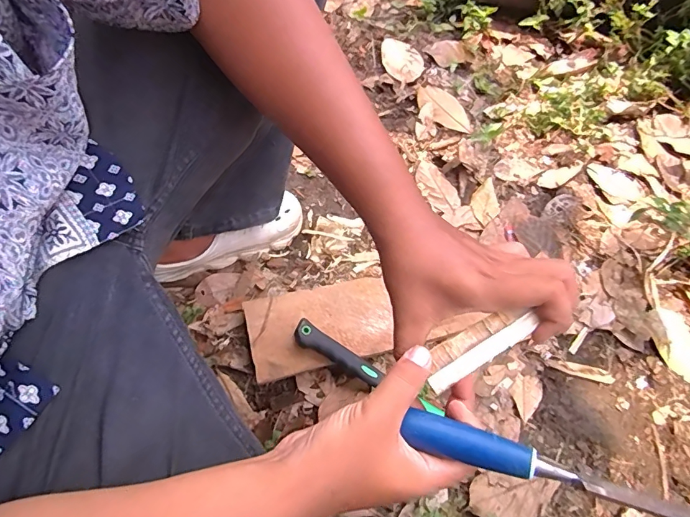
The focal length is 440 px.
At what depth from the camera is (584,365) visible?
0.640m

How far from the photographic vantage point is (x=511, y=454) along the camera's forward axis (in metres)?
0.273

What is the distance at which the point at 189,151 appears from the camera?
1.269ft

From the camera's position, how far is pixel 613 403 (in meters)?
0.623

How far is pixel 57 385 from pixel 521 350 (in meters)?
0.579

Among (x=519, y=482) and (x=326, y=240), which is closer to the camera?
(x=519, y=482)

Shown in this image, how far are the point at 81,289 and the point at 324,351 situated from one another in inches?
12.23

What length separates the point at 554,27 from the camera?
96.3 cm

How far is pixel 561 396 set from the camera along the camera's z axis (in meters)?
0.620

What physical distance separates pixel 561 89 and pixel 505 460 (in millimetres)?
797

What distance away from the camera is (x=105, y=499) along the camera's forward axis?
25.3 cm

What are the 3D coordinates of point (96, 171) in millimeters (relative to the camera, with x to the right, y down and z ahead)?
(-185, -64, 327)

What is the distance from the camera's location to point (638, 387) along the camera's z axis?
2.098 feet

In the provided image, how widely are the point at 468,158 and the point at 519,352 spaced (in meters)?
0.373

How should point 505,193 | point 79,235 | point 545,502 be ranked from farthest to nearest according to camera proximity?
point 505,193
point 545,502
point 79,235

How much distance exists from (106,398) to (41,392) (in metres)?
0.040

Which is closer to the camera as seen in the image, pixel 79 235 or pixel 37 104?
pixel 37 104

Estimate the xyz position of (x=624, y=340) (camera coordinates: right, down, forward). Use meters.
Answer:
(0.422, 0.124, 0.665)

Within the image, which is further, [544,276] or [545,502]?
[545,502]

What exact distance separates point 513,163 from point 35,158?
75.9cm

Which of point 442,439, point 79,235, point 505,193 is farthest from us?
point 505,193

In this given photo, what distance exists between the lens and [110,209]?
335 mm

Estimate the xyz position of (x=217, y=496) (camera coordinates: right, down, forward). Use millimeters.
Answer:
(-74, 138, 254)
